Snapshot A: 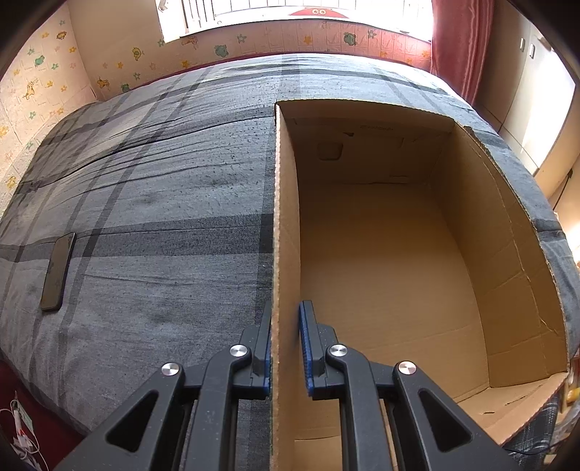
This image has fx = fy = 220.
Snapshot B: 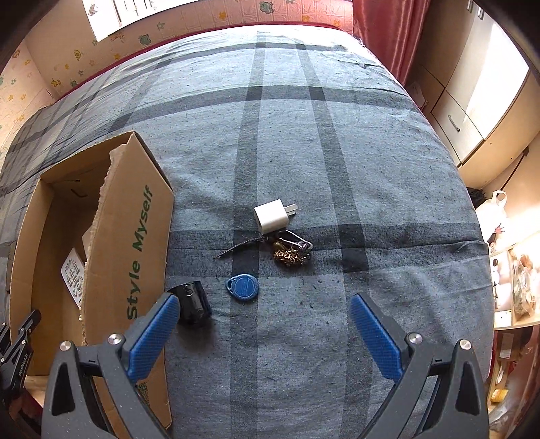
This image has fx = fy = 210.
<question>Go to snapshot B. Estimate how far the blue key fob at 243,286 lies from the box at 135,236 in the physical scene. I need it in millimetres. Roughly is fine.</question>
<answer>Around 113 millimetres</answer>
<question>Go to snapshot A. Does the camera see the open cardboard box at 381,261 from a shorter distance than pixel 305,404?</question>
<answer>No</answer>
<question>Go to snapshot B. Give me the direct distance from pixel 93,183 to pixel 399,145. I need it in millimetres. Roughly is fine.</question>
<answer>Around 448 millimetres</answer>
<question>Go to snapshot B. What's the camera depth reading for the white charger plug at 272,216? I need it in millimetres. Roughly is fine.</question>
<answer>Around 208 millimetres</answer>
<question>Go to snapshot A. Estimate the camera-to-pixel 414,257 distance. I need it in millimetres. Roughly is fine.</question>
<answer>Around 213 millimetres</answer>
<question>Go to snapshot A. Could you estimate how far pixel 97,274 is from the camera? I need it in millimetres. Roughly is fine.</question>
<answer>Around 224 millimetres</answer>
